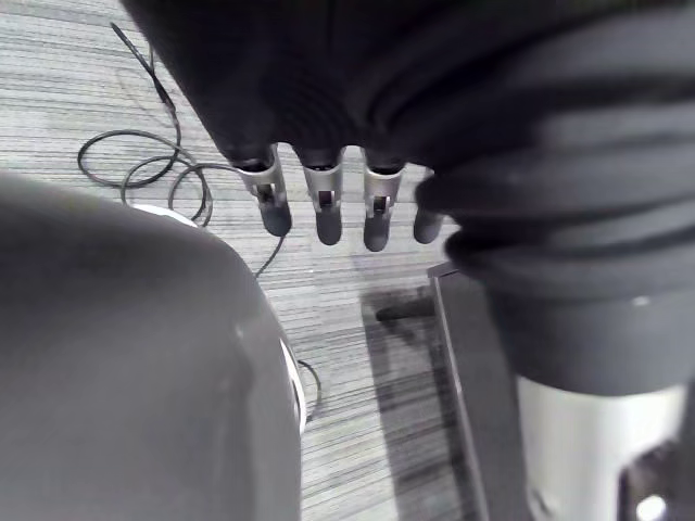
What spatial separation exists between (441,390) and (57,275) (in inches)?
26.11

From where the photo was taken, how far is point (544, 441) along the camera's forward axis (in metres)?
0.10

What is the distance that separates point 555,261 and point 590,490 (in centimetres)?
7.8

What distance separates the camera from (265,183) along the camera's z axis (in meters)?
0.13

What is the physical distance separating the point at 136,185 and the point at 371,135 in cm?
56.3

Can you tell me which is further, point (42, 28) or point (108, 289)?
point (42, 28)

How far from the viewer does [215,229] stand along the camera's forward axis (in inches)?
21.68

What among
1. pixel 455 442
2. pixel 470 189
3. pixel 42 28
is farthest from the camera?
pixel 455 442

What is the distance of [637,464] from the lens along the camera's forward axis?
0.296 ft

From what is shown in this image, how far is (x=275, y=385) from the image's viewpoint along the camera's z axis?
166 mm

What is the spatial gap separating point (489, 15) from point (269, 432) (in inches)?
6.55

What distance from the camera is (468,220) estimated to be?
73 millimetres

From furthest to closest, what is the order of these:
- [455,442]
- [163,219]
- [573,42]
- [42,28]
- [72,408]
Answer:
[455,442]
[42,28]
[163,219]
[72,408]
[573,42]

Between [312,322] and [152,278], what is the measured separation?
45.8cm

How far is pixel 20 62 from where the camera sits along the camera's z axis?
1.514ft

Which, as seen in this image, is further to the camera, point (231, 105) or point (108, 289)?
point (108, 289)

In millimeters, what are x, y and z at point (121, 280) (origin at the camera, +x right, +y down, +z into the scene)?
(-88, 2, 124)

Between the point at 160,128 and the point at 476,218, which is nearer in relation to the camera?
the point at 476,218

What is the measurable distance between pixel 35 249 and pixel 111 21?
652 mm

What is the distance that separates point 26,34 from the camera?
469mm

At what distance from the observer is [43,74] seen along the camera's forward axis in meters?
0.47

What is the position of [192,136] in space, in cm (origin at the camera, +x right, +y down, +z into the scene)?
(-27.6, -23.3, 55.9)

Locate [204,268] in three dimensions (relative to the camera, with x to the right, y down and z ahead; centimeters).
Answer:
(-7.2, -0.3, 15.8)
